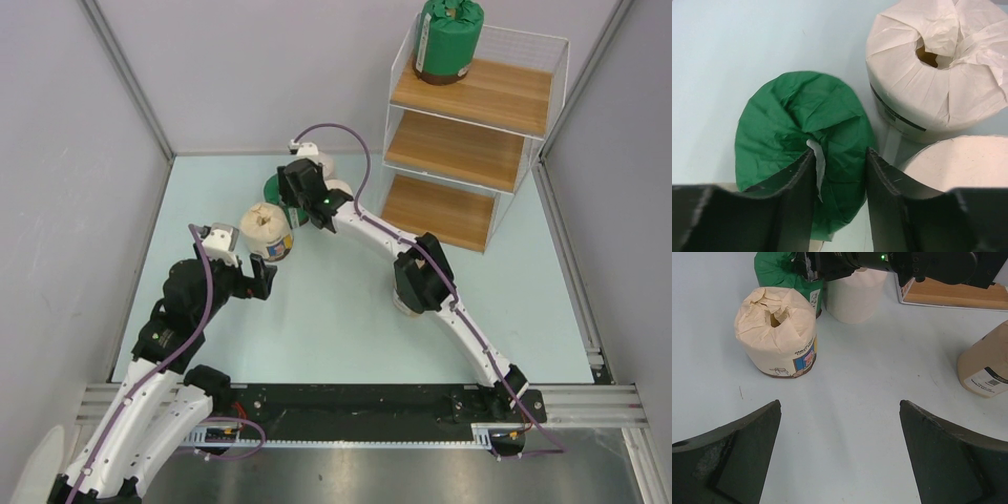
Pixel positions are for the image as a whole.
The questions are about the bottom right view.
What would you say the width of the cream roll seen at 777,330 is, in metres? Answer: 0.110 m wide.
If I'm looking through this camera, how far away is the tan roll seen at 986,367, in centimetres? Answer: Approximately 35.3 cm.
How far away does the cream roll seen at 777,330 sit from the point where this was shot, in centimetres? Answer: 27.4 cm from the camera.
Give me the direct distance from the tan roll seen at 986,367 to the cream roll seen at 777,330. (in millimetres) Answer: Estimated: 351 mm.
